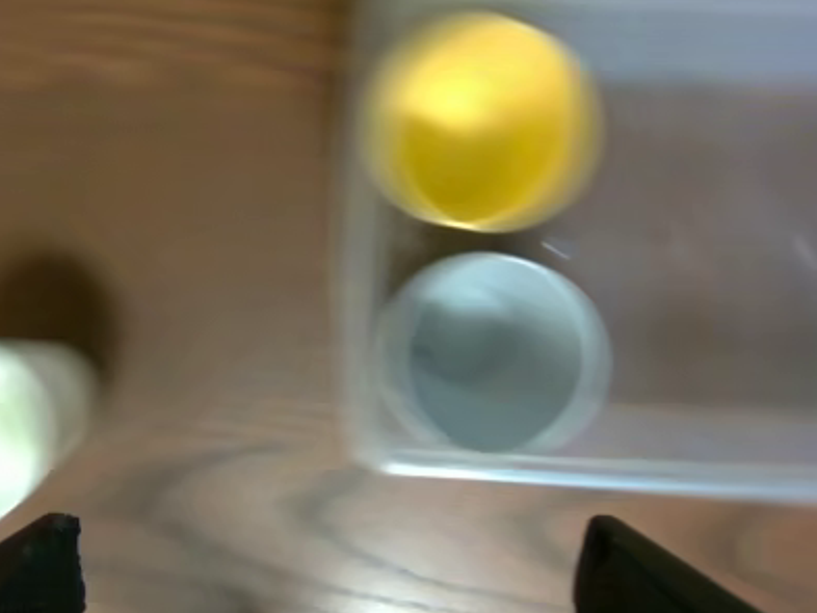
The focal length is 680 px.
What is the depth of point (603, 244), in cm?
33.3
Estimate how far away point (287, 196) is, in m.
0.34
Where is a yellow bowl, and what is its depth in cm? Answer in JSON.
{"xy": [483, 115], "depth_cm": 28.8}
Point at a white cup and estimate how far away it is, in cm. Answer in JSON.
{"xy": [491, 331], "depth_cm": 33.6}
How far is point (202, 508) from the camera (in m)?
0.35
